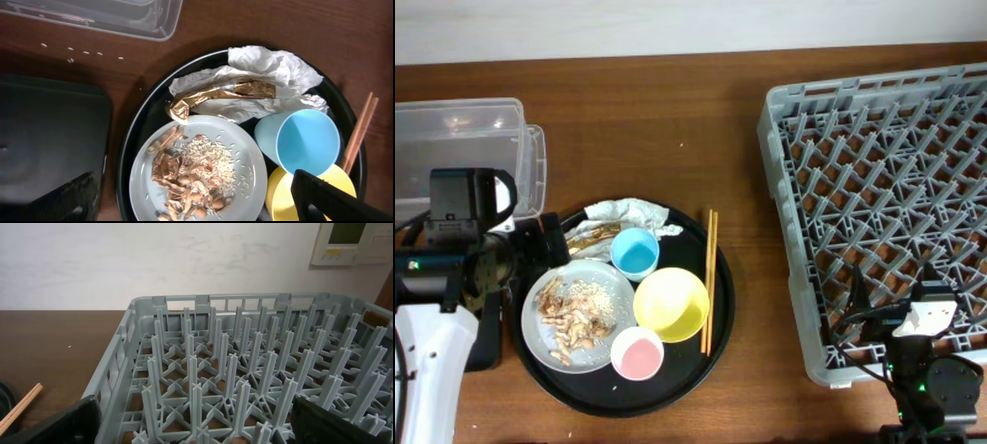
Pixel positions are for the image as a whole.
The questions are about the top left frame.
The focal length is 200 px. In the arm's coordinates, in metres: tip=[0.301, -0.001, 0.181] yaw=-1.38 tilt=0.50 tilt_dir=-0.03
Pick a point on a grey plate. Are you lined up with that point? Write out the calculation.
Grey plate: pixel (252, 153)
Going straight down, the gripper lands at: (179, 139)
Offset right in the picture ≈ 0.103 m
Offset up in the picture ≈ -0.020 m
Picture right, in the arm's axes = (cos(yaw), sin(yaw)) = (cos(-1.38), sin(-1.38)) = (0.190, -0.982)
Picture up, in the arm's axes = (-sin(yaw), cos(yaw)) = (0.982, 0.190)
Move = offset right * picture right + offset up * picture up = 0.103 * (0.190, -0.982) + (-0.020) * (0.982, 0.190) = (0.000, -0.105) m
New position = tip + move = (0.301, -0.001) + (0.000, -0.105) = (0.301, -0.106) m
Length of the move = sqrt(0.000^2 + (-0.105)^2) = 0.105 m
Lined up (within 0.02 m)? 0.105 >= 0.02, so no
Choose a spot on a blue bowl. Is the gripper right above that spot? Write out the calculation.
Blue bowl: pixel (307, 141)
Going straight down, the gripper lands at: (179, 139)
Offset right in the picture ≈ 0.165 m
Offset up in the picture ≈ 0.001 m
Picture right, in the arm's axes = (cos(yaw), sin(yaw)) = (cos(-1.38), sin(-1.38)) = (0.190, -0.982)
Picture up, in the arm's axes = (-sin(yaw), cos(yaw)) = (0.982, 0.190)
Move = offset right * picture right + offset up * picture up = 0.165 * (0.190, -0.982) + 0.001 * (0.982, 0.190) = (0.032, -0.162) m
New position = tip + move = (0.301, -0.001) + (0.032, -0.162) = (0.333, -0.163) m
Length of the move = sqrt(0.032^2 + (-0.162)^2) = 0.165 m
Lined up (within 0.02 m)? 0.165 >= 0.02, so no
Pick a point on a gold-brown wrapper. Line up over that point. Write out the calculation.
Gold-brown wrapper: pixel (214, 95)
Going straight down, the gripper lands at: (179, 139)
Offset right in the picture ≈ 0.046 m
Offset up in the picture ≈ 0.060 m
Picture right, in the arm's axes = (cos(yaw), sin(yaw)) = (cos(-1.38), sin(-1.38)) = (0.190, -0.982)
Picture up, in the arm's axes = (-sin(yaw), cos(yaw)) = (0.982, 0.190)
Move = offset right * picture right + offset up * picture up = 0.046 * (0.190, -0.982) + 0.060 * (0.982, 0.190) = (0.068, -0.034) m
New position = tip + move = (0.301, -0.001) + (0.068, -0.034) = (0.369, -0.035) m
Length of the move = sqrt(0.068^2 + (-0.034)^2) = 0.076 m
Lined up before moving (within 0.02 m)? 0.076 >= 0.02, so no
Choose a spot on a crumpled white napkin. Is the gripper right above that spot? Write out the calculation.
Crumpled white napkin: pixel (269, 64)
Going straight down, the gripper lands at: (179, 139)
Offset right in the picture ≈ 0.123 m
Offset up in the picture ≈ 0.105 m
Picture right, in the arm's axes = (cos(yaw), sin(yaw)) = (cos(-1.38), sin(-1.38)) = (0.190, -0.982)
Picture up, in the arm's axes = (-sin(yaw), cos(yaw)) = (0.982, 0.190)
Move = offset right * picture right + offset up * picture up = 0.123 * (0.190, -0.982) + 0.105 * (0.982, 0.190) = (0.126, -0.101) m
New position = tip + move = (0.301, -0.001) + (0.126, -0.101) = (0.427, -0.102) m
Length of the move = sqrt(0.126^2 + (-0.101)^2) = 0.161 m
Lined up (within 0.02 m)? 0.161 >= 0.02, so no
